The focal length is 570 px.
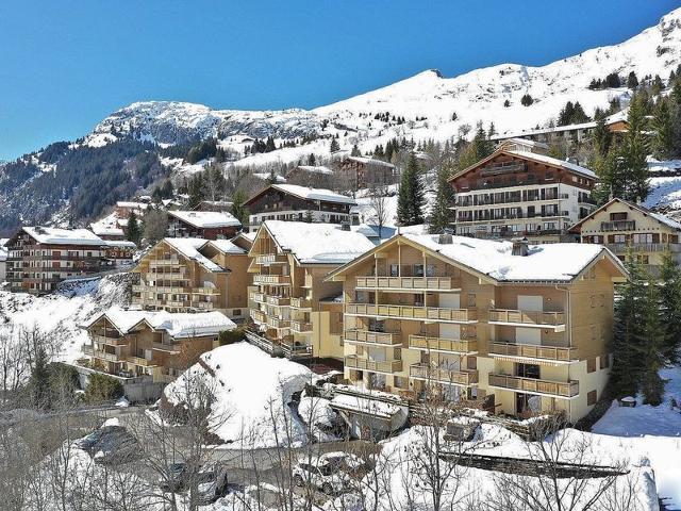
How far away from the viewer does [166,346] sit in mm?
51875

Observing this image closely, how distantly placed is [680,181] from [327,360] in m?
48.2

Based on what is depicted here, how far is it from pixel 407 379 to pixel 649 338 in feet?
47.4

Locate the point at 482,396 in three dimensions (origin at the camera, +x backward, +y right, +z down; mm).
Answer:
(-33625, 8396, 8333)

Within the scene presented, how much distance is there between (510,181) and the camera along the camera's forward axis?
64938 millimetres

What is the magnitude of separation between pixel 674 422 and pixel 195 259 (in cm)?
4747

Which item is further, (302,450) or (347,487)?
(302,450)

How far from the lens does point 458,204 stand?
69.4 metres

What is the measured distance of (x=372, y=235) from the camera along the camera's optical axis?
74625mm

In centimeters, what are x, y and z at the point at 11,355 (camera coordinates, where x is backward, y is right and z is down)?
(-6594, -3817, 1153)

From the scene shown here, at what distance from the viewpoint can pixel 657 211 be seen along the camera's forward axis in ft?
194

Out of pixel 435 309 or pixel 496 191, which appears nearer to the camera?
pixel 435 309

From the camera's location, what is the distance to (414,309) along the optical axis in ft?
118

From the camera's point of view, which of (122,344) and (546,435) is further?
(122,344)

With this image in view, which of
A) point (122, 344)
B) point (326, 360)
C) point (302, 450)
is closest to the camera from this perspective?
point (302, 450)

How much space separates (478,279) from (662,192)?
42418 millimetres

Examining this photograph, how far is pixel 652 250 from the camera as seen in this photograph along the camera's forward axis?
48000mm

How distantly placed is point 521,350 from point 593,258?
255 inches

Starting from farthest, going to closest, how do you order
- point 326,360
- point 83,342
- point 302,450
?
1. point 83,342
2. point 326,360
3. point 302,450

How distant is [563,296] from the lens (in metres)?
31.0

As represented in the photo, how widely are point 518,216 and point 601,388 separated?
33.1 meters

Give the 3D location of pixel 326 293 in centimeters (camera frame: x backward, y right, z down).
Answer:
(-4675, -118, 310)

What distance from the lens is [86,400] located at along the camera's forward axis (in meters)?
53.0
